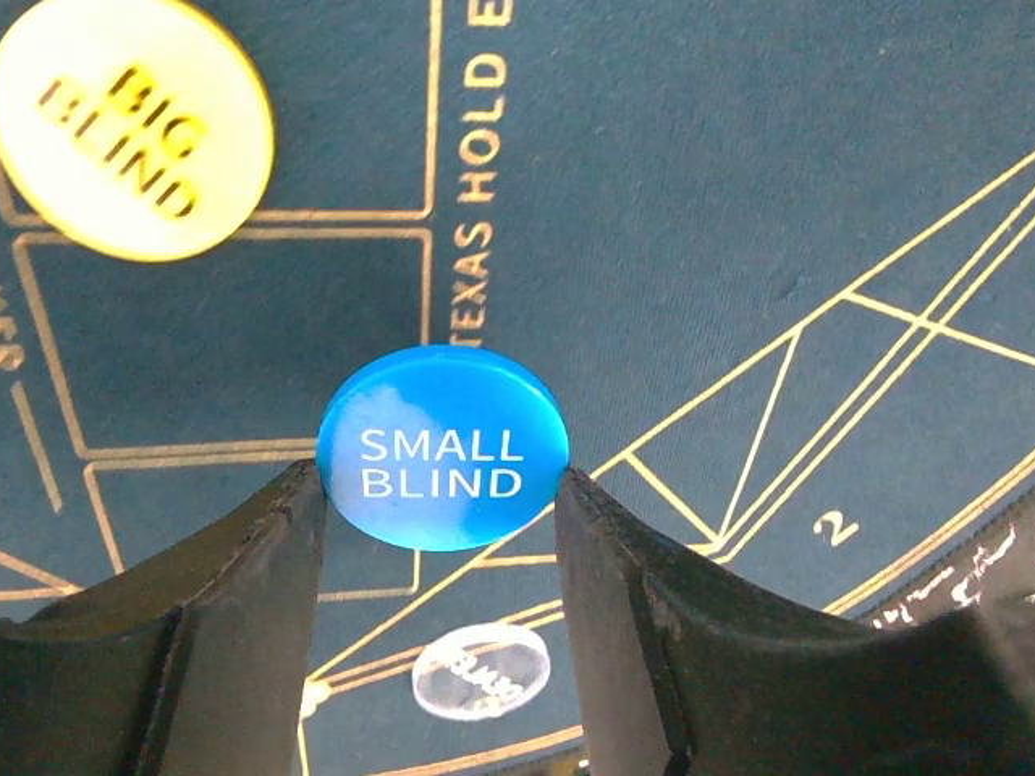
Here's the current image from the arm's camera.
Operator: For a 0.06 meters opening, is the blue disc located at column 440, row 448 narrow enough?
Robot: yes
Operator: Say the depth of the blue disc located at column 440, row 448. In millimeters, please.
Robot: Looks like 137 millimeters.
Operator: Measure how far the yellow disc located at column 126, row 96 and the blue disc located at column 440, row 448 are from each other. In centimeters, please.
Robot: I get 8.8 centimeters.
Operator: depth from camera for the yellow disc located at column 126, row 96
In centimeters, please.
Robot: It's 12.9 centimeters away.
